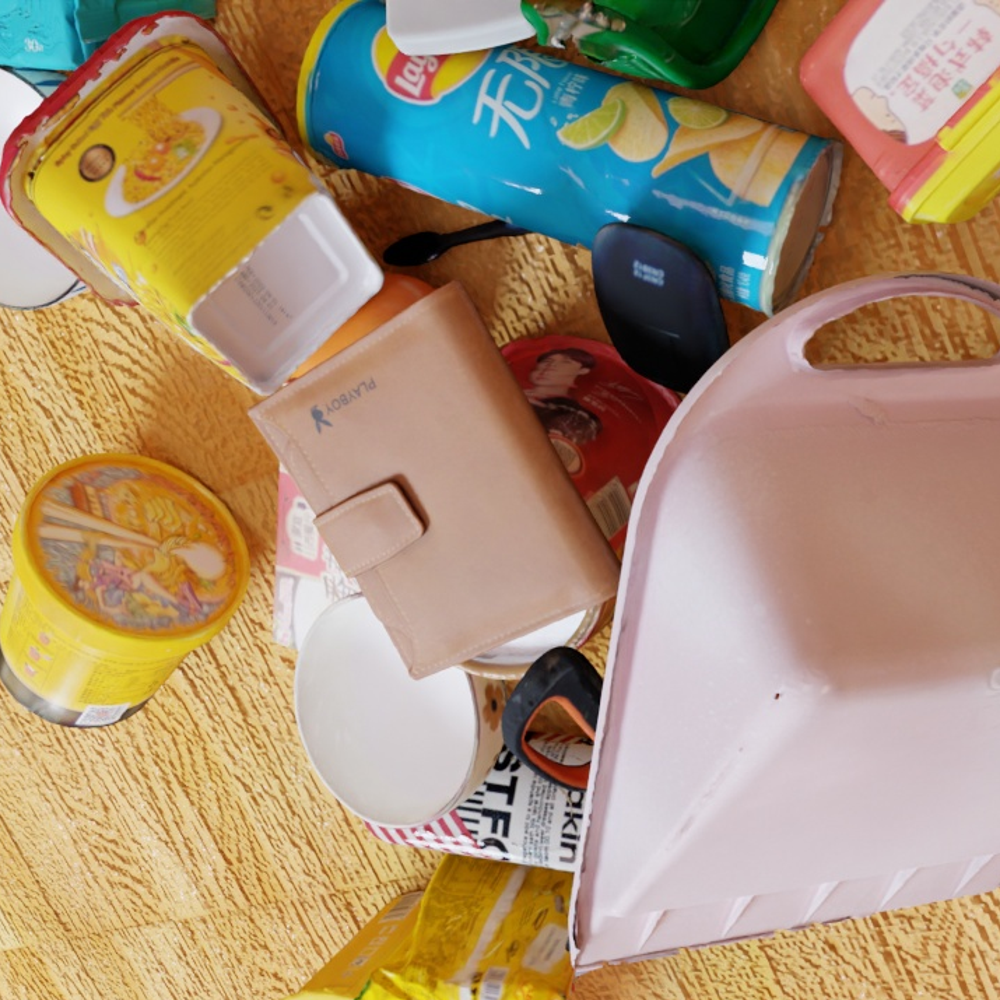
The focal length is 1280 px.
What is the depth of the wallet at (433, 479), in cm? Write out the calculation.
Opposite edges: (355, 343), (532, 636)
True size ≈ 13.2 cm
Apparent size = sqrt((532 - 355)^2 + (636 - 343)^2) = 342 px
Distance = focal length * true size / apparent size = 1280 * 13.2 / 342 = 49.4 cm
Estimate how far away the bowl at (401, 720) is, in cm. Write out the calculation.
Opposite edges: (296, 659), (485, 778)
True size ≈ 10.9 cm
Apparent size = sqrt((485 - 296)^2 + (778 - 659)^2) = 223 px
Distance = focal length * true size / apparent size = 1280 * 10.9 / 223 = 62.6 cm
